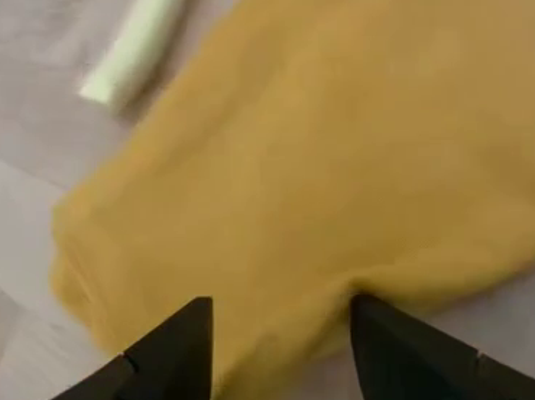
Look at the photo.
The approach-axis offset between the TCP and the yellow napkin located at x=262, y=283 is 27 millimeters.
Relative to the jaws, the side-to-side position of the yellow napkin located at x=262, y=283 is 2 millimeters to the left.
